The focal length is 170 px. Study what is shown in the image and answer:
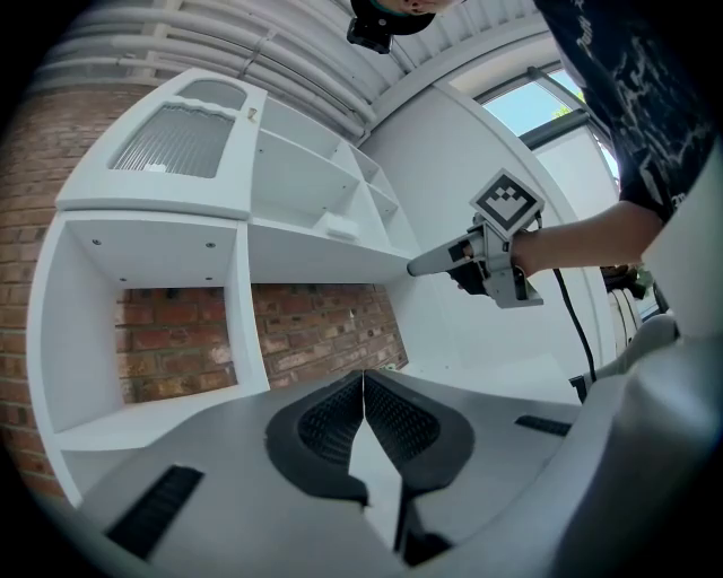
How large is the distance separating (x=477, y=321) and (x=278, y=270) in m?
0.734

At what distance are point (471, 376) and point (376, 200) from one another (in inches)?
33.08

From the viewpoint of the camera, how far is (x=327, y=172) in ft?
1.636

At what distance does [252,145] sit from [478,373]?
992mm

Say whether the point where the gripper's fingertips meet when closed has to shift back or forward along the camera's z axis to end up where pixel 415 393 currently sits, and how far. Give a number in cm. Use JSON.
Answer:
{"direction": "back", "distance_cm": 3.6}

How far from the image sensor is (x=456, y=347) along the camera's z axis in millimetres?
653

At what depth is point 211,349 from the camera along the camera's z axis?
0.338m

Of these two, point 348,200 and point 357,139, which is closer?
point 348,200

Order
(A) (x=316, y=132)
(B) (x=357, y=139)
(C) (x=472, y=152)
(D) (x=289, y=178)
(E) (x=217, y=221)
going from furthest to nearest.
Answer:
1. (B) (x=357, y=139)
2. (C) (x=472, y=152)
3. (A) (x=316, y=132)
4. (D) (x=289, y=178)
5. (E) (x=217, y=221)

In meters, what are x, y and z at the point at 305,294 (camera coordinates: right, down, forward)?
(-0.203, 0.023, 0.613)

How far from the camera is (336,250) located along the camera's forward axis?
389mm

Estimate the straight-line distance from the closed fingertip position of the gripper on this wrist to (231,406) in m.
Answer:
0.085

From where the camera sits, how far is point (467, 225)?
2.620 ft

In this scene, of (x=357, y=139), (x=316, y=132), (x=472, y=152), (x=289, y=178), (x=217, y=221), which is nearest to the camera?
(x=217, y=221)

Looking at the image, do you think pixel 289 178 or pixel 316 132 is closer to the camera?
pixel 289 178

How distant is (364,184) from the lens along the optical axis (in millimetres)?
585

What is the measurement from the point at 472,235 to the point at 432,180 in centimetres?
102.5

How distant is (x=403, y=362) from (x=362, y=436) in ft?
1.658

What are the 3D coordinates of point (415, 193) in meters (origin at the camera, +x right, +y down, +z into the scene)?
(0.354, -0.614, 1.000)

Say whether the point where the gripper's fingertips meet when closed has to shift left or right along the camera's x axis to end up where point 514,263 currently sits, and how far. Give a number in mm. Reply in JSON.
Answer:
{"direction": "right", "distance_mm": 175}

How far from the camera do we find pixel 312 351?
1.792 ft

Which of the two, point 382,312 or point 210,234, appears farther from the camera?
point 382,312

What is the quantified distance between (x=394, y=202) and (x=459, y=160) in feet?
1.916

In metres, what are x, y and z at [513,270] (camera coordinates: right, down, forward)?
(0.183, -0.021, 0.164)

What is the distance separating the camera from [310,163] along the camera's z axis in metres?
0.447

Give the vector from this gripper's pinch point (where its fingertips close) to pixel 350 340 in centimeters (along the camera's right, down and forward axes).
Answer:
(-4.9, 16.5, 57.8)

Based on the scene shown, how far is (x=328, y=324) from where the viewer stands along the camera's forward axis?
63.6 cm
